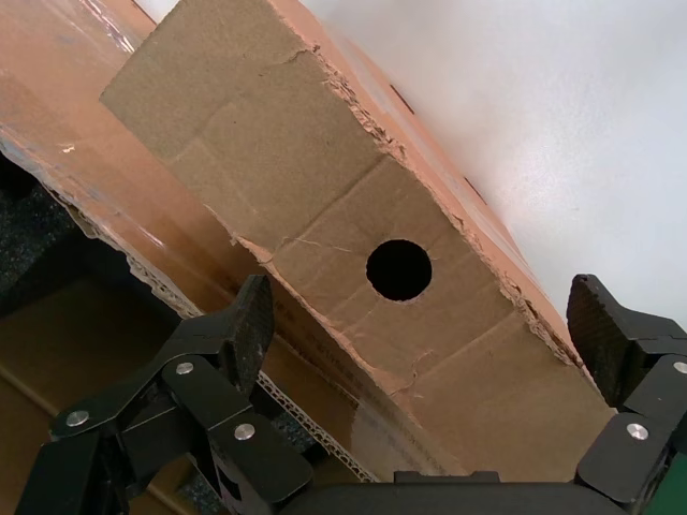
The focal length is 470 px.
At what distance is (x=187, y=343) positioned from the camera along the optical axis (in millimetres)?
119

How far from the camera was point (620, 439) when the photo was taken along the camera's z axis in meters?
0.077

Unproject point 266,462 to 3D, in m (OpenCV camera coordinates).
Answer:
(-0.013, 0.035, 0.080)

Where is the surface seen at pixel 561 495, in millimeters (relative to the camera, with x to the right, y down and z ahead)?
(34, 37, 69)

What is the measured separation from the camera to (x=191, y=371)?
0.107 m

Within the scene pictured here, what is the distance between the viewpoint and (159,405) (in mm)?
103

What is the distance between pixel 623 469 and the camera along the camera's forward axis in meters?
0.071

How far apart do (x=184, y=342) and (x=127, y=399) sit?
22 mm

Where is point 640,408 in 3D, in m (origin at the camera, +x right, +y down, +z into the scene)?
(0.057, 0.029, 0.084)

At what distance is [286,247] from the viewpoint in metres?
0.137

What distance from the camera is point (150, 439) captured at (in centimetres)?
10.0

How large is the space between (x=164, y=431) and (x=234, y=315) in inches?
1.47

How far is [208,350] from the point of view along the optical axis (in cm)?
11.6

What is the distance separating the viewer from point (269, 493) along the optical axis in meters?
0.075
